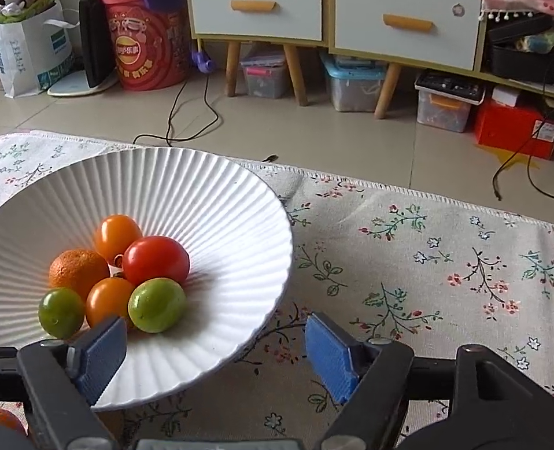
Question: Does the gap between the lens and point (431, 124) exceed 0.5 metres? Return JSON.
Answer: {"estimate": true}

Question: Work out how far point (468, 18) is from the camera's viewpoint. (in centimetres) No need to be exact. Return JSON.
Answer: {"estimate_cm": 86}

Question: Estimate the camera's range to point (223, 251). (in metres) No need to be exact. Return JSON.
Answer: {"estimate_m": 0.26}

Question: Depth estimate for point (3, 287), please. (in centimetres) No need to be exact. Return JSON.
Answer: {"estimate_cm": 22}

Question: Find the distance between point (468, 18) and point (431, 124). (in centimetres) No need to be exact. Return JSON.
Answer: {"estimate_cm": 32}

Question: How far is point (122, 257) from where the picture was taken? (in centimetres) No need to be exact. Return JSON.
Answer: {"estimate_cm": 24}

